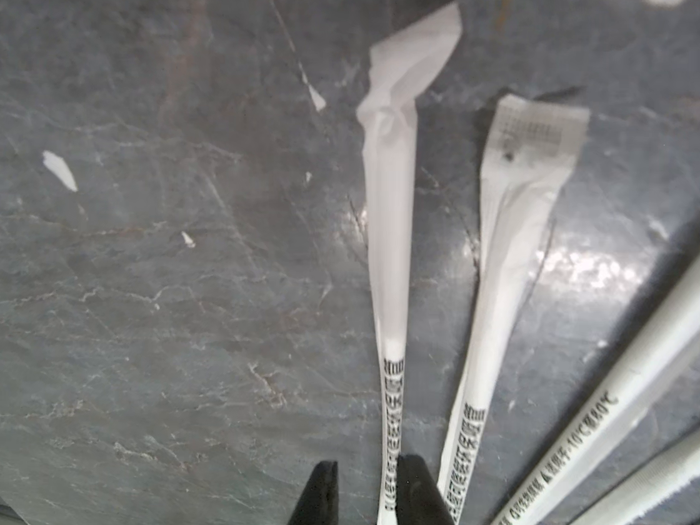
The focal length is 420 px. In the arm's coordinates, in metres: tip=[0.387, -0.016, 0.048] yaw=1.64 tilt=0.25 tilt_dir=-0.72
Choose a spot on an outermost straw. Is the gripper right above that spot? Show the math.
Outermost straw: pixel (391, 293)
Spot straight below the gripper: (386, 377)
Offset right in the picture ≈ 0.001 m
Offset up in the picture ≈ 0.029 m
Picture right, in the arm's axes = (cos(yaw), sin(yaw)) = (cos(1.64), sin(1.64)) = (-0.069, 0.998)
Picture up, in the arm's axes = (-sin(yaw), cos(yaw)) = (-0.998, -0.069)
Move = offset right × picture right + offset up × picture up = 0.001 × (-0.069, 0.998) + 0.029 × (-0.998, -0.069) = (-0.029, -0.001) m
Target = tip + move = (0.387, -0.016) + (-0.029, -0.001) = (0.358, -0.017) m
Distance to move = √((-0.029)² + (-0.001)²) = 0.029 m
Lined up (within 0.02 m)? 0.029 ≥ 0.02, so no
